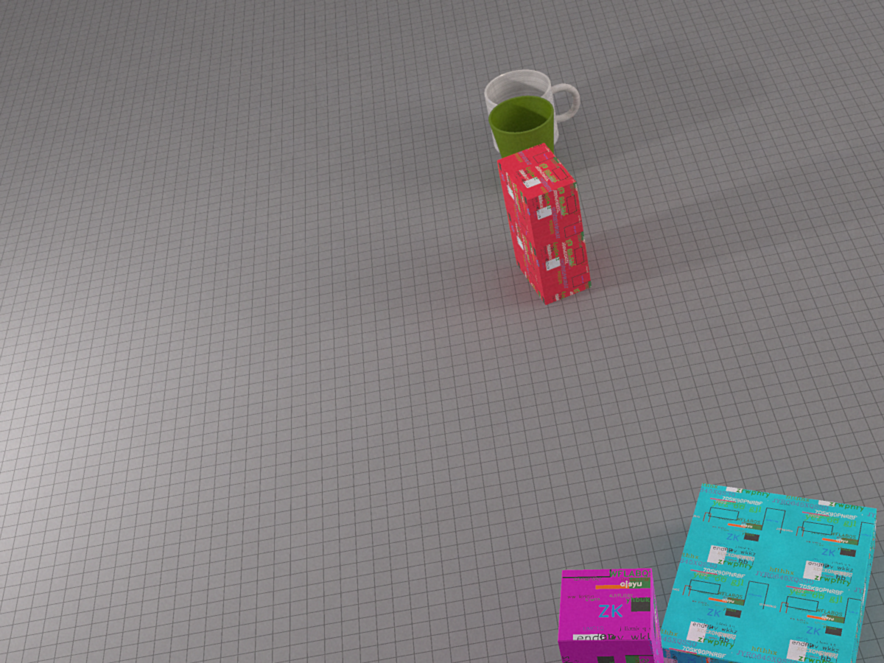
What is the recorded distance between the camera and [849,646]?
116.5 cm

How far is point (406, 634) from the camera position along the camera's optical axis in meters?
1.329

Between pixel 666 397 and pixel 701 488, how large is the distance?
19.4 centimetres

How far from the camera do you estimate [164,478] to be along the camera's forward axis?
5.073ft

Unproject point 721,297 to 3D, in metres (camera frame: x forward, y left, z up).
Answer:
(1.596, -0.326, 0.040)

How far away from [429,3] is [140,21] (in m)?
0.522

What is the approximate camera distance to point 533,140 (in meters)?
1.751

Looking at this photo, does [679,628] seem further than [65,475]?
No

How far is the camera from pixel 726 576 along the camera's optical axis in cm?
124.0

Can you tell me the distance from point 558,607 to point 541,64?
3.206 feet

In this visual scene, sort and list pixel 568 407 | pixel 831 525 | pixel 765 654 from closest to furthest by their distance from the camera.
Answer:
pixel 765 654 < pixel 831 525 < pixel 568 407

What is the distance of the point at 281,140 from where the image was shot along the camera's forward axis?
2.015 metres

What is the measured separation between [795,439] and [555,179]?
0.394 meters

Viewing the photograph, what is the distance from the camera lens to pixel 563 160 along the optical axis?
6.069 feet

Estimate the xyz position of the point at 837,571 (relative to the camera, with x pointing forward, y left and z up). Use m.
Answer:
(1.222, -0.353, -0.214)

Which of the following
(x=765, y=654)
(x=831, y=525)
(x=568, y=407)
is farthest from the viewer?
(x=568, y=407)

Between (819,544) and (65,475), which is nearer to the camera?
(819,544)

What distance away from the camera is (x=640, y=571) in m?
1.085

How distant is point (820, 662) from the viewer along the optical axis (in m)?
1.159

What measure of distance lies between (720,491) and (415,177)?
744 mm

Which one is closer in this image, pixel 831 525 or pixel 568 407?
pixel 831 525

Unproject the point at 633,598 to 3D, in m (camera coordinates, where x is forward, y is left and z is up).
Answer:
(1.067, -0.149, -0.208)

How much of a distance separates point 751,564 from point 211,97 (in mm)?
1247
